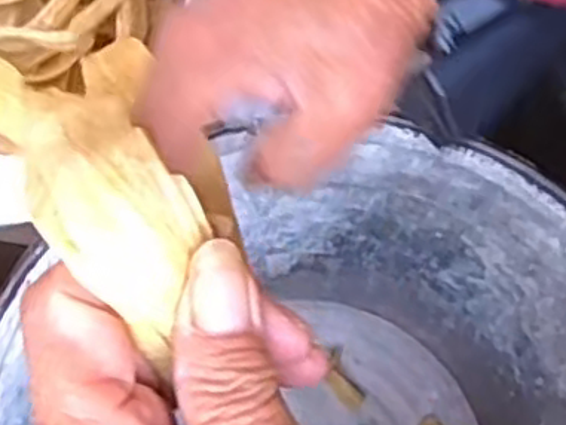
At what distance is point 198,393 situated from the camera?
0.185 m

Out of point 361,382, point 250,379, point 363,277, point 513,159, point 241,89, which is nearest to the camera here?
point 250,379

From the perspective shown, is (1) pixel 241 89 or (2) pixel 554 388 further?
(2) pixel 554 388

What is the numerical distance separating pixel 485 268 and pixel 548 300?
4.3cm

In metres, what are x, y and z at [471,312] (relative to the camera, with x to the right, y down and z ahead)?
(0.114, 0.061, 0.549)

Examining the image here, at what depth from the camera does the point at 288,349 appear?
0.210 meters

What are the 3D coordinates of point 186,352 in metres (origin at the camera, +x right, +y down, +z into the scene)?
(-0.021, 0.030, 0.189)

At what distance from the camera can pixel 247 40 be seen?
0.258 metres

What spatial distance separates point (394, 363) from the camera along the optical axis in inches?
27.37

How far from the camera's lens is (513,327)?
1.670 feet

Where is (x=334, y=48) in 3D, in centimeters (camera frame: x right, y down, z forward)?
(1.5, -4.7, 25.8)

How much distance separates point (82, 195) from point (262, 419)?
2.38 inches

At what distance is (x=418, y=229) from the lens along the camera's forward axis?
0.486 meters

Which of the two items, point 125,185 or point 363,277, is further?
point 363,277

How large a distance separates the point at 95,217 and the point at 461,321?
16.72 inches

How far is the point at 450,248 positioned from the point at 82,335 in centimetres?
33.6

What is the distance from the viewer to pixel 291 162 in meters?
0.271

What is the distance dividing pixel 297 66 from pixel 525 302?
0.844ft

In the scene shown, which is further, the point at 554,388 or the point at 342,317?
the point at 342,317

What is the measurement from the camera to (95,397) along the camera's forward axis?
6.84 inches

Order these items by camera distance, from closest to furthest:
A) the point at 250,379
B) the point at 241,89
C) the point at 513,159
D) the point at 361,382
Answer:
the point at 250,379 < the point at 241,89 < the point at 513,159 < the point at 361,382

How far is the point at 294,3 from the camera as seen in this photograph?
10.19 inches

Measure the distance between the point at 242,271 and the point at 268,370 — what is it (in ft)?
0.073
